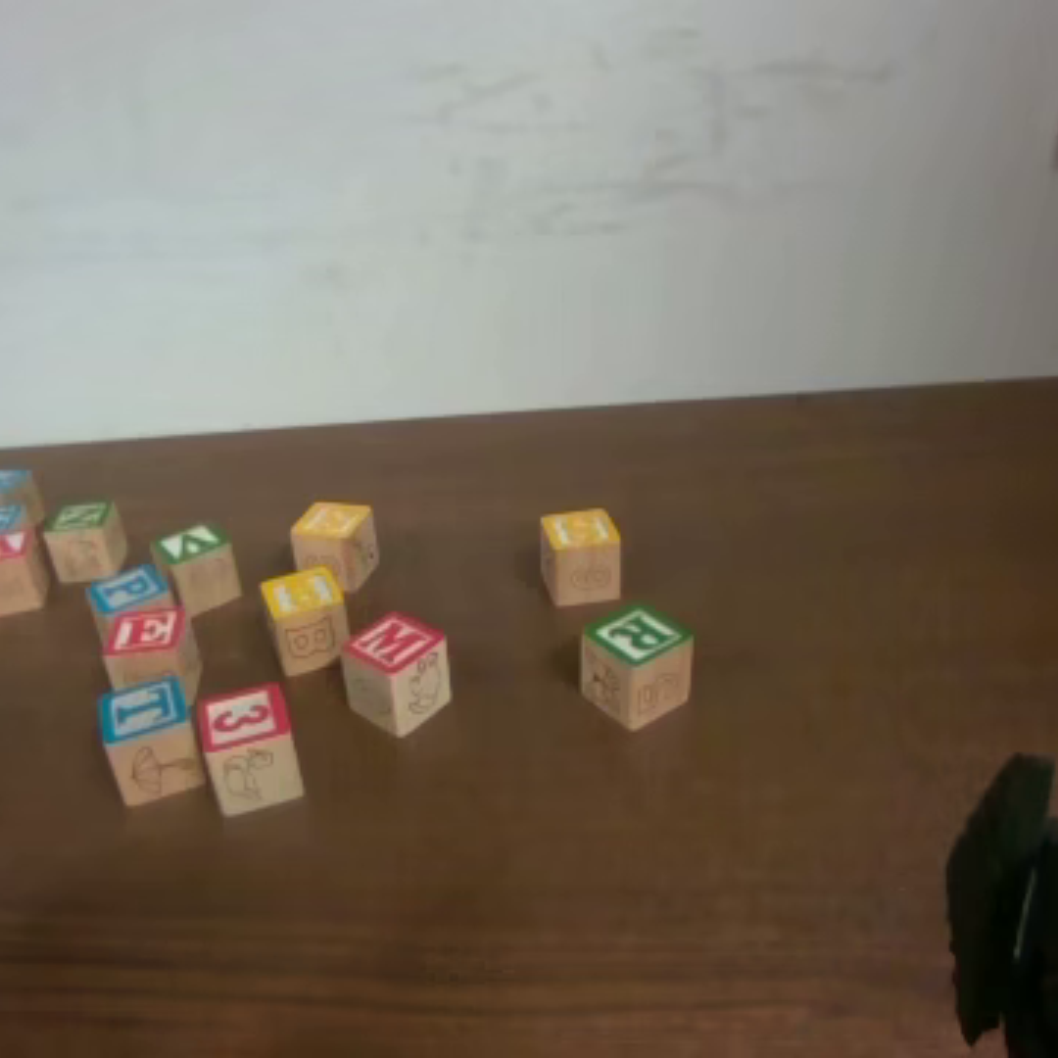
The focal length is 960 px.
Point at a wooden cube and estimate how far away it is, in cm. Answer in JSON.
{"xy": [398, 677], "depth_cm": 35.1}
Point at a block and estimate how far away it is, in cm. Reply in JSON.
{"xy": [639, 645], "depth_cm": 35.0}
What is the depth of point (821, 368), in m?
0.598
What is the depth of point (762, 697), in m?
0.364
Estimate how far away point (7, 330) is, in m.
0.614
